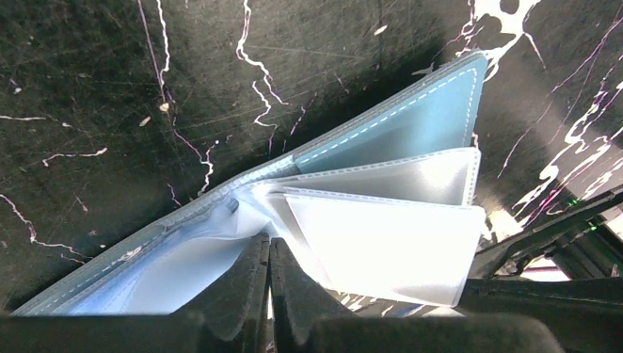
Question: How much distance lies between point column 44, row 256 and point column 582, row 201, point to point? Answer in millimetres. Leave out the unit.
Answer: 422

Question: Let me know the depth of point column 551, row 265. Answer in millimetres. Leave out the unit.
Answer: 463

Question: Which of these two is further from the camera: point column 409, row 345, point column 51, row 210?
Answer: point column 51, row 210

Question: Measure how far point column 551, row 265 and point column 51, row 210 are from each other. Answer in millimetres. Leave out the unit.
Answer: 501

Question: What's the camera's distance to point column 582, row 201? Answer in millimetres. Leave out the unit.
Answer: 385

